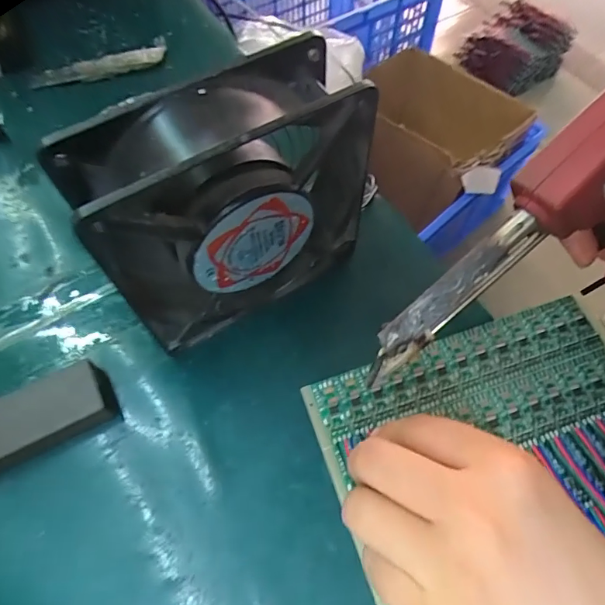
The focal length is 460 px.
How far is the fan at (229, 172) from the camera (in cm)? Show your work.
Edges: (81, 243), (378, 90)
True span ~ 15.4 cm
Span in pixels = sqrt((378 - 81)**2 + (243 - 90)**2) = 334 px
Distance = focal length * true span / span in pixels = 460 * 15.4 / 334 = 21.2 cm
